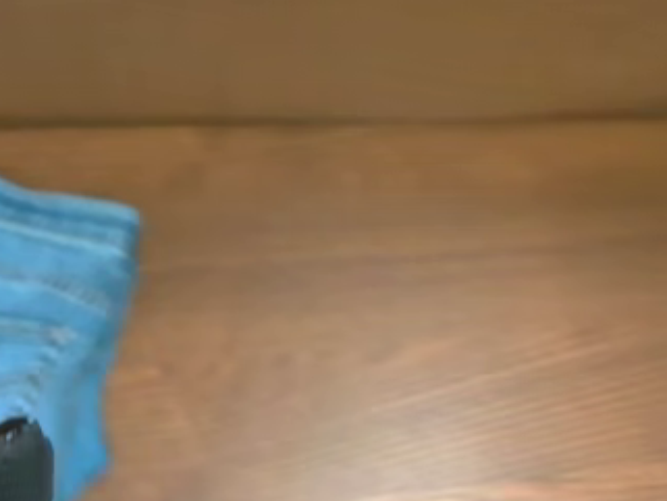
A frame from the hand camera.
what is distance between the surface at (19, 140) and the surface at (466, 331)
Measure in centimetres. Leave out the unit. 45.3
The surface at (329, 165) or the surface at (370, 445), farther from camera? surface at (329, 165)
How far is the surface at (19, 140) from where the picture was taken in centimetres? Leave out the unit. 65.3
From the camera, how far is the surface at (229, 38) in centimetres? Leave out the unit. 58.6
The surface at (329, 165) and the surface at (119, 346): distance in centimetres? Leave out the unit. 26.0
Find out if the surface at (466, 331) is farther than 35 cm from the camera
(yes/no) yes
